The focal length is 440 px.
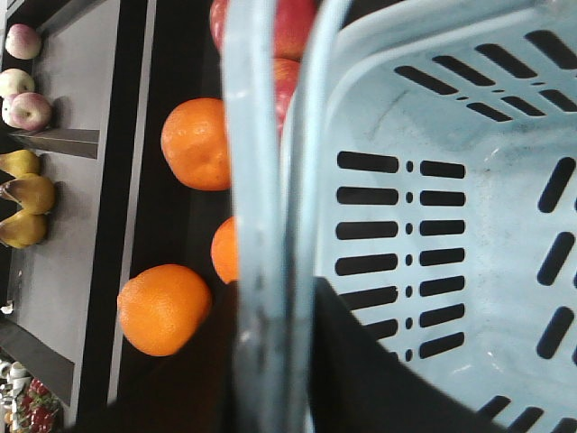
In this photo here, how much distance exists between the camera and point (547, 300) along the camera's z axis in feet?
0.826

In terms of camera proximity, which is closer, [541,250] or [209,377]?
[209,377]

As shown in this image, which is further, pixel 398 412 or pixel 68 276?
pixel 68 276

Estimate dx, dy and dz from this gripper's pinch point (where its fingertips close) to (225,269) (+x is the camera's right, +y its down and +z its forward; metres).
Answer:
(-0.045, 0.031, 0.257)

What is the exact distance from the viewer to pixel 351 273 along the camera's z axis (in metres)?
0.206

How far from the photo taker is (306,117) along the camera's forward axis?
9.6 centimetres

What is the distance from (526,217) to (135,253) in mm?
394

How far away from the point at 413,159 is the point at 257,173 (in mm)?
166

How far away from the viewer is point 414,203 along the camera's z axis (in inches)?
9.21

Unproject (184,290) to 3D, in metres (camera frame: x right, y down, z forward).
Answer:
(-0.094, 0.094, 0.449)

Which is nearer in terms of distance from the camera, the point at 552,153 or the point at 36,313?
the point at 552,153

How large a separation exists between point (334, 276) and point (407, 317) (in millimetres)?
61

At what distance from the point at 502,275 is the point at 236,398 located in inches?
9.45

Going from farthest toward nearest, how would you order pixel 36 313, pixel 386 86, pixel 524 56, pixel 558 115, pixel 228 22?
pixel 36 313 > pixel 558 115 > pixel 386 86 > pixel 524 56 > pixel 228 22

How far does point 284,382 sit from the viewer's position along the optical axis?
85 mm

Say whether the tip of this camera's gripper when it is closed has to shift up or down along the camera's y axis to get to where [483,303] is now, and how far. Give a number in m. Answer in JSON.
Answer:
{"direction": "down", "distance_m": 0.032}

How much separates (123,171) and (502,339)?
0.497 m

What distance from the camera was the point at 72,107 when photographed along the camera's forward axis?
902 millimetres

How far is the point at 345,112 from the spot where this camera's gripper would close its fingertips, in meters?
0.099

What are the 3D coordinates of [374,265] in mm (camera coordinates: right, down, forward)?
(46, 33, 216)

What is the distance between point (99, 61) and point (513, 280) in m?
0.781

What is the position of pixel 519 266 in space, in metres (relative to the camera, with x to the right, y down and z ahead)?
(0.138, 0.040, 0.259)

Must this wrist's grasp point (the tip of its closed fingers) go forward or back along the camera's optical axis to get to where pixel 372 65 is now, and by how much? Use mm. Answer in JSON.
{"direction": "forward", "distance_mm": 61}

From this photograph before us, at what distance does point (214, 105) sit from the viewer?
0.426 m

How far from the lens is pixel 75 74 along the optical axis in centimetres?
90.6

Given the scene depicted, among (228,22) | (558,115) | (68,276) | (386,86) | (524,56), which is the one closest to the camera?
(228,22)

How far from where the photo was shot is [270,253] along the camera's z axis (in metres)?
0.086
